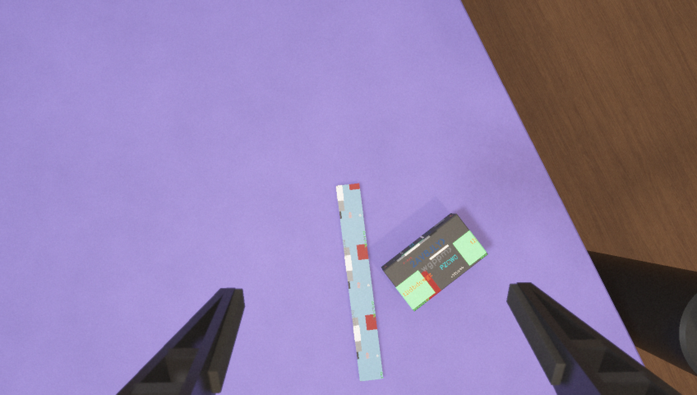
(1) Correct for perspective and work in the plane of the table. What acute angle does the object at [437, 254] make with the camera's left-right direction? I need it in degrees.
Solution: 38
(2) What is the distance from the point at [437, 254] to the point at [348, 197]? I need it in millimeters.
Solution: 89
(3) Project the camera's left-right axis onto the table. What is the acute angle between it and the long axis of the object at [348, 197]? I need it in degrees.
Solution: 83
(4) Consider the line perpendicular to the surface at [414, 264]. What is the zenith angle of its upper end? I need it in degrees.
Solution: 0
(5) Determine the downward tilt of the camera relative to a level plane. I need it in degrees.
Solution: 89
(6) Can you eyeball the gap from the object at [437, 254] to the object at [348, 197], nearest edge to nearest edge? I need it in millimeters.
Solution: 10
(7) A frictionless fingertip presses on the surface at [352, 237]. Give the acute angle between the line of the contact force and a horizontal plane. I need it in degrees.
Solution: 90
